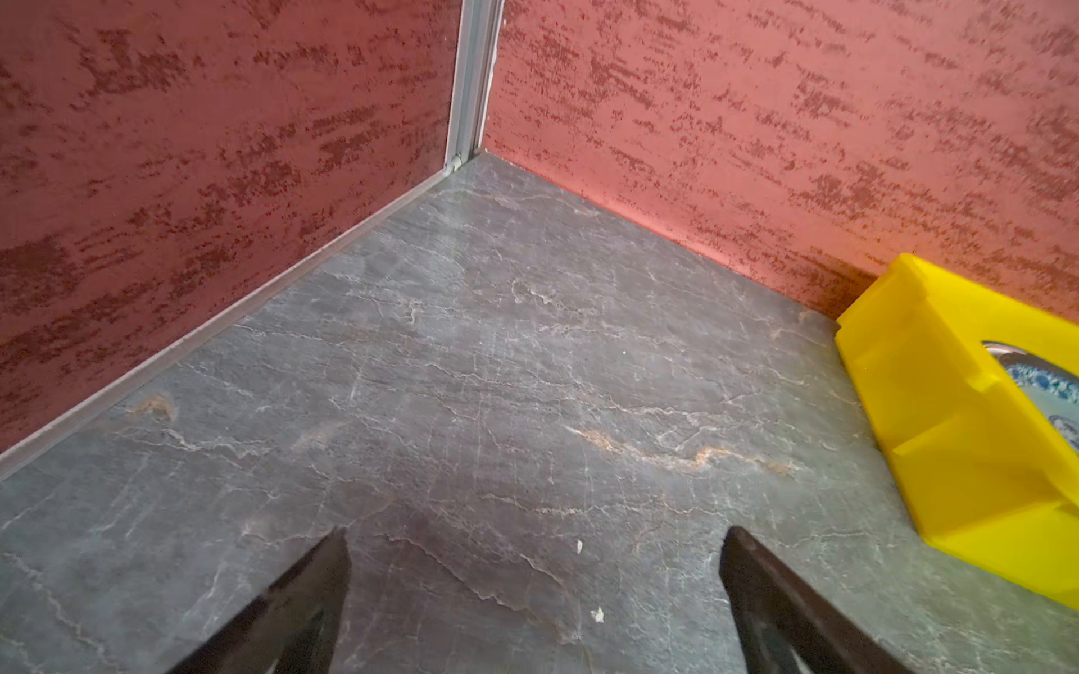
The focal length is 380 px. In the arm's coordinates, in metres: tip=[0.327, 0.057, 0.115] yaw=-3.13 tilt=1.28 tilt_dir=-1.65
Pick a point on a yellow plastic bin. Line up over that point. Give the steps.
Yellow plastic bin: at (983, 464)
Going straight down, the gripper lands at: (466, 635)
Offset right in the picture ~ 0.316 m
Offset up in the picture ~ 0.086 m
Picture right, in the arm's axes = (cos(yaw), sin(yaw)) = (cos(-3.13), sin(-3.13)) = (-1.000, -0.012)
Picture up, in the arm's axes = (-sin(yaw), cos(yaw)) = (0.012, -1.000)
Move = offset right * picture right + offset up * picture up = 0.316 * (-1.000, -0.012) + 0.086 * (0.012, -1.000) = (-0.315, -0.090) m
Goal = tip + move = (0.327, 0.057) + (-0.315, -0.090) = (0.012, -0.033) m
Distance to move = sqrt((-0.315)**2 + (-0.090)**2) = 0.328 m
Lined up before moving (within 0.02 m)? 0.328 >= 0.02, so no
